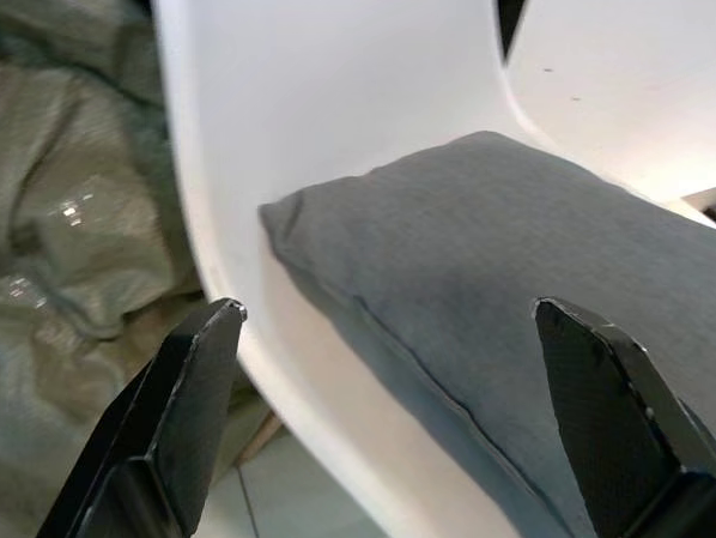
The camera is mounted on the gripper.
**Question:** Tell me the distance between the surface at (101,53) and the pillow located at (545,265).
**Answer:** 13.1in

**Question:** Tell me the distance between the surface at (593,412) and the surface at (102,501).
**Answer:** 3.1in

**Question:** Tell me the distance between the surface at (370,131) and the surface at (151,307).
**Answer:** 9.7in

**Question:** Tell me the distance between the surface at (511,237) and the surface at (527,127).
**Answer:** 10.3in

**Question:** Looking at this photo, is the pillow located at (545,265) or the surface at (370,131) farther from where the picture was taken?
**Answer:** The surface at (370,131)

